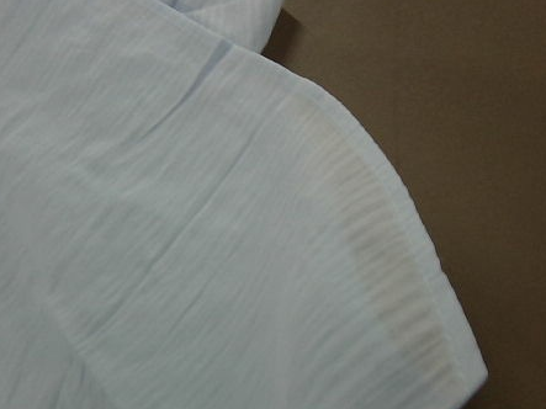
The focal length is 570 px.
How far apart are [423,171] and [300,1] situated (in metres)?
0.113

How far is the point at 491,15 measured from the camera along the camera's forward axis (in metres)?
0.281

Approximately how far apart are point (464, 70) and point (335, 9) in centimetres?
7.3

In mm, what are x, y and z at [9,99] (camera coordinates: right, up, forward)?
(-158, 63, 336)

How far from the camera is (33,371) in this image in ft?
0.970

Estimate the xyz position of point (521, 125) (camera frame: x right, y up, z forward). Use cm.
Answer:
(11.3, 3.6, 26.7)

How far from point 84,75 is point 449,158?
207mm

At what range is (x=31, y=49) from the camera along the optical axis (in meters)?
0.339

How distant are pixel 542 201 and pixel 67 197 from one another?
0.791ft

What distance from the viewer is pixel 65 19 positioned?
1.108 ft

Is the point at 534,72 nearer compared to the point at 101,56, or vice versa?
the point at 534,72

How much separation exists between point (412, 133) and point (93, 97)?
0.178 m

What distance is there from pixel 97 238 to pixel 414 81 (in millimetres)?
180

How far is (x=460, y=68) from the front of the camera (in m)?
0.279

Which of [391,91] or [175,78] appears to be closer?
[391,91]

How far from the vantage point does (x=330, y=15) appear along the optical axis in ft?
0.988

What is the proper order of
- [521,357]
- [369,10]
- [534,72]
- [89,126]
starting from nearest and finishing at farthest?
[521,357] < [534,72] < [369,10] < [89,126]

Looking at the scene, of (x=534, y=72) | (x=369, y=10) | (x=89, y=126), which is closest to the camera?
(x=534, y=72)

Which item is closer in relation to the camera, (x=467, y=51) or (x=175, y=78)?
(x=467, y=51)

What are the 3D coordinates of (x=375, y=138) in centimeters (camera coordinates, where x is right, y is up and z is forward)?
(5.0, 3.2, 28.2)

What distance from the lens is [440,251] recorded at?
0.866ft

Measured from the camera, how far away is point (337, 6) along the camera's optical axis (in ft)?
0.989

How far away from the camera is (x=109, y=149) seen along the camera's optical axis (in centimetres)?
31.5
